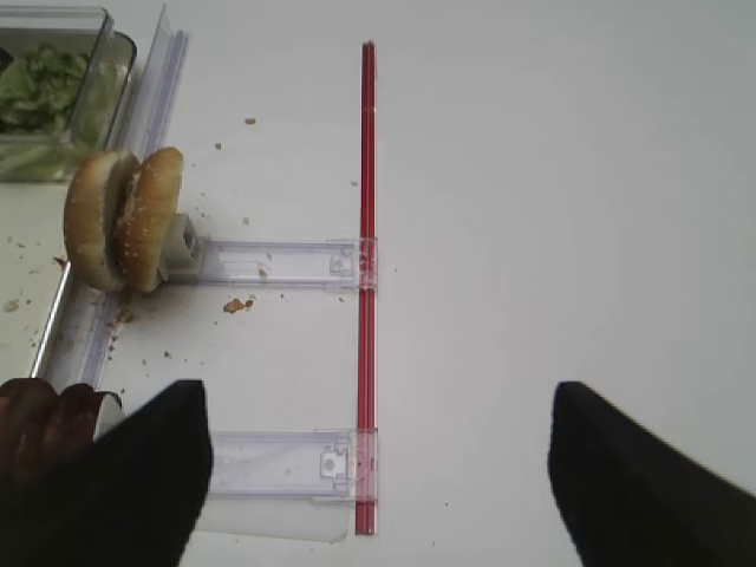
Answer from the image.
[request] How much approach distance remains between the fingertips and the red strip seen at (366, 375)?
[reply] 20.8 centimetres
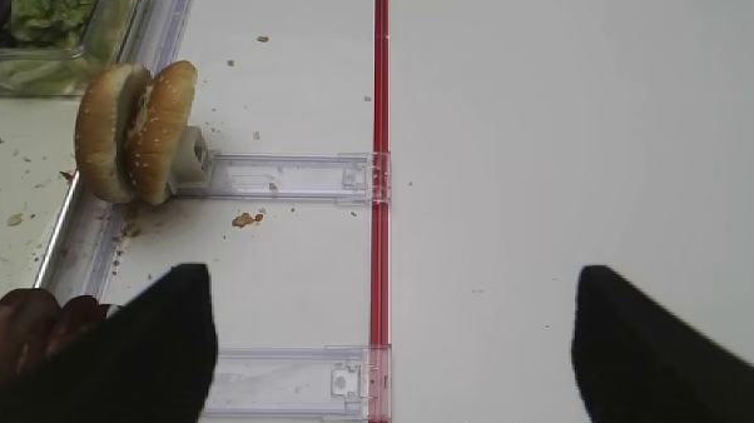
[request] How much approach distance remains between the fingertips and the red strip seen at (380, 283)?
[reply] 21.2 centimetres
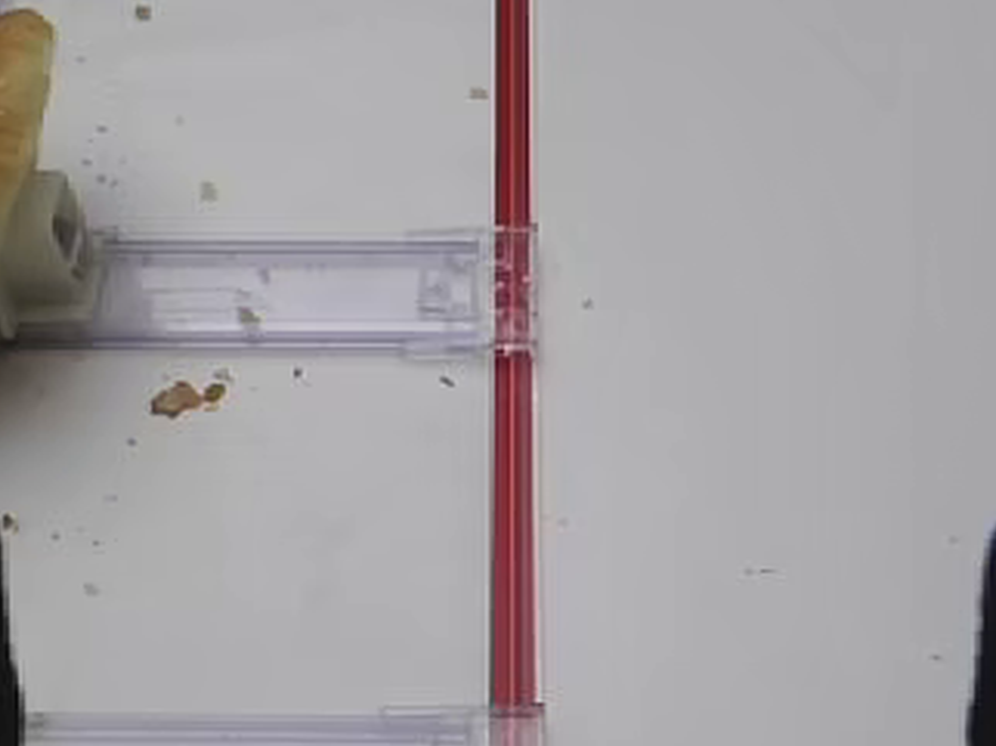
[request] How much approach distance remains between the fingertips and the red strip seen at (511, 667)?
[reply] 18.6 centimetres
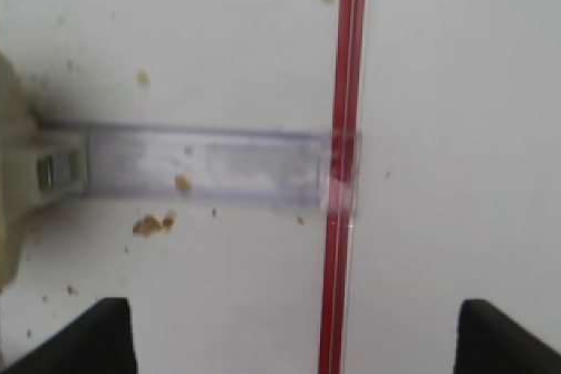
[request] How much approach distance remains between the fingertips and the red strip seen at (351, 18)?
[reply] 13.7 centimetres
